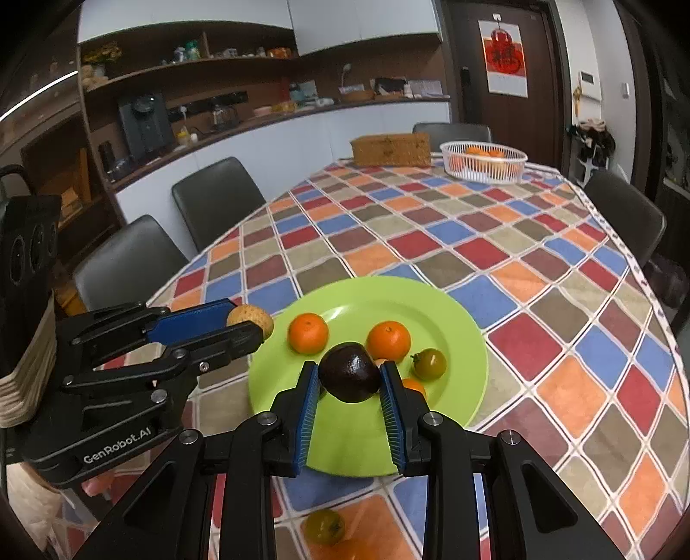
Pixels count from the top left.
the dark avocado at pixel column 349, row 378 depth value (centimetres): 11.2
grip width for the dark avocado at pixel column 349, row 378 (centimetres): 2.6
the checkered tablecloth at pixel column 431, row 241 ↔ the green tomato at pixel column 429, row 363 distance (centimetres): 24.2
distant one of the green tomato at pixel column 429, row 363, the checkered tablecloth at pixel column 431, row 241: checkered tablecloth
